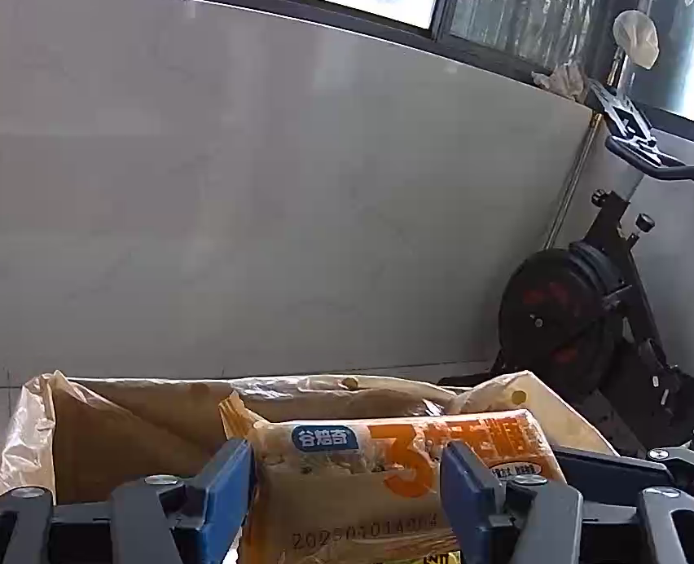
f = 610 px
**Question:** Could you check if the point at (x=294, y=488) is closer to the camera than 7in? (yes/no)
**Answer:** yes

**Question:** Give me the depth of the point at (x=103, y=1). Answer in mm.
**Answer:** around 1158mm

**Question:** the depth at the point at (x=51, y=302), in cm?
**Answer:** around 135.8cm

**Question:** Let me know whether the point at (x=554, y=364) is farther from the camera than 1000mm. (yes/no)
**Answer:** yes

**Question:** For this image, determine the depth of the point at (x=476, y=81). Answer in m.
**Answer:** around 1.704m

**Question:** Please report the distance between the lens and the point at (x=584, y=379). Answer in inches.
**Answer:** around 66.1in

